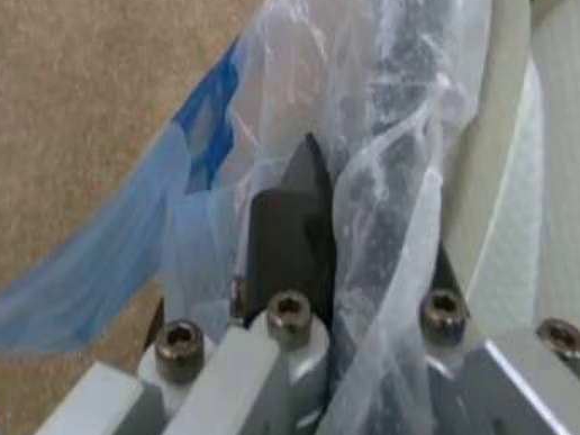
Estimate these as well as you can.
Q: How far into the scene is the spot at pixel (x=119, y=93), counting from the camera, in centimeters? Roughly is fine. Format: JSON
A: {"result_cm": 42}
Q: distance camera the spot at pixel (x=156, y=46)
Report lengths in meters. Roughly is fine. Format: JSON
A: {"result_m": 0.45}
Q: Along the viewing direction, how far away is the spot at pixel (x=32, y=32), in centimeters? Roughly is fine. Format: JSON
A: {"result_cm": 42}
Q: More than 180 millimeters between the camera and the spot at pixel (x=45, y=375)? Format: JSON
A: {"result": true}
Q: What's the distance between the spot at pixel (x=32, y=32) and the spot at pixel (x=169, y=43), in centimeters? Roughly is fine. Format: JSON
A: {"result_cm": 11}
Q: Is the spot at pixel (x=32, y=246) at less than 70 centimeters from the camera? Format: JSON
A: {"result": true}
